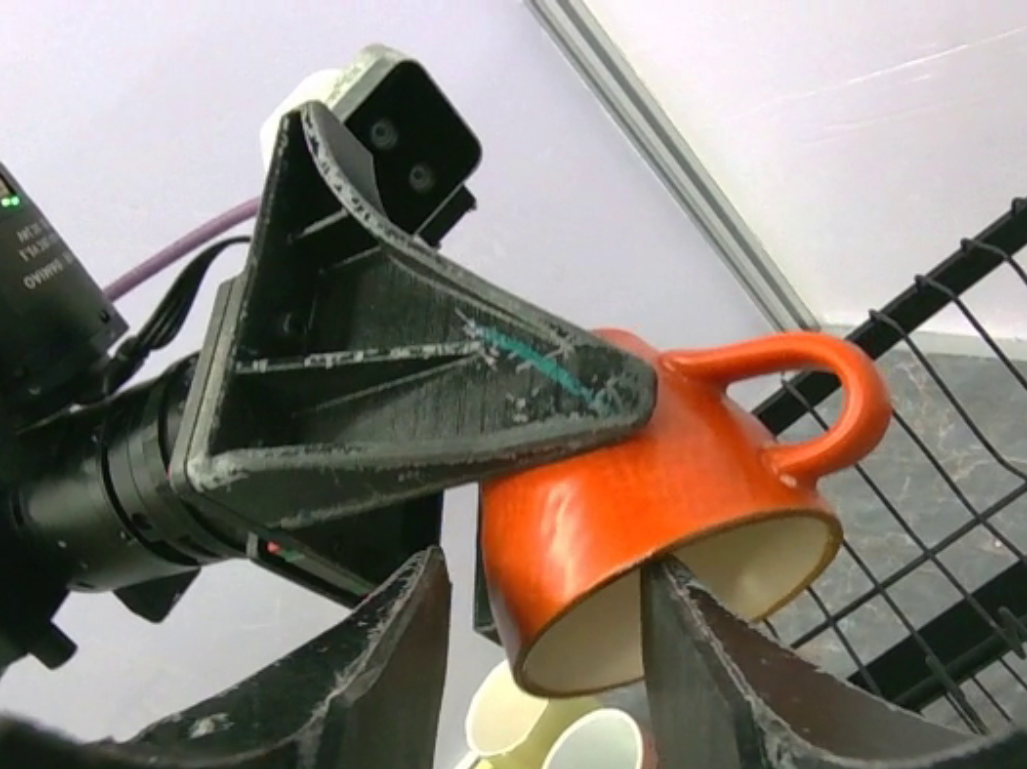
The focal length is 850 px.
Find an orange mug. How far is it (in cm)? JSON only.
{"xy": [698, 492], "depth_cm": 13.3}
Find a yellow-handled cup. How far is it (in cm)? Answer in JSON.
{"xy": [512, 721], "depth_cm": 57.6}
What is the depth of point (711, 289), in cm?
86.1
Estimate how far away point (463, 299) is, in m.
0.16
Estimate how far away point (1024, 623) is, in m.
0.45
